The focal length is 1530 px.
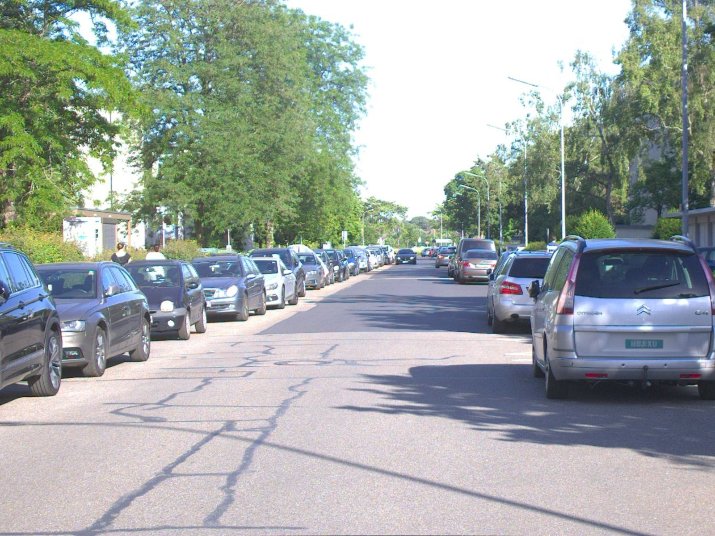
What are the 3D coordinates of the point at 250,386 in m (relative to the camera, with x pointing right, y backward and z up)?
(-1.19, -16.98, -1.30)

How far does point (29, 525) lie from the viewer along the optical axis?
840cm

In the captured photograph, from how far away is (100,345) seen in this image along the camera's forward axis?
18568 mm

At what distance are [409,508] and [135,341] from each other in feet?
39.5

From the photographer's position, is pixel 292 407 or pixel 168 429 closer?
pixel 168 429

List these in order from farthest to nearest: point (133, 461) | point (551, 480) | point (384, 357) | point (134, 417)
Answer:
point (384, 357), point (134, 417), point (133, 461), point (551, 480)

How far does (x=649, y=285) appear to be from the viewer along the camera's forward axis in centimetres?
1461

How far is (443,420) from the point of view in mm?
13333

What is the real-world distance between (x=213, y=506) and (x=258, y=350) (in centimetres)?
1428

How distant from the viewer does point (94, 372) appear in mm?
19646

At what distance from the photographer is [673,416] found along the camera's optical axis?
542 inches

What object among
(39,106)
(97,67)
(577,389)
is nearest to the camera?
(577,389)

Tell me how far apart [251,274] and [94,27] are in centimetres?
1372

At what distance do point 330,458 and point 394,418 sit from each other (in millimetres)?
2655

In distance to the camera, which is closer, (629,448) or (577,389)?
(629,448)

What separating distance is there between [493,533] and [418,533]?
399 mm

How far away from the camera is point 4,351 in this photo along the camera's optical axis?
45.8 feet

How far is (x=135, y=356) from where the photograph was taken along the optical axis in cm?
2249

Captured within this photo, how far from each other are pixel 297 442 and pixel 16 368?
3898 mm

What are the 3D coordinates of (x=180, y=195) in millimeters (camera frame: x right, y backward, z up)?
(-9144, -79218, 3723)

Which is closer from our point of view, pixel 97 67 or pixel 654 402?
pixel 654 402

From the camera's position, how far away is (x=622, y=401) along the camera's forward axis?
15.3 m

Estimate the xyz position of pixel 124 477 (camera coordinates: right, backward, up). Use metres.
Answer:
(-1.54, -10.12, -1.37)
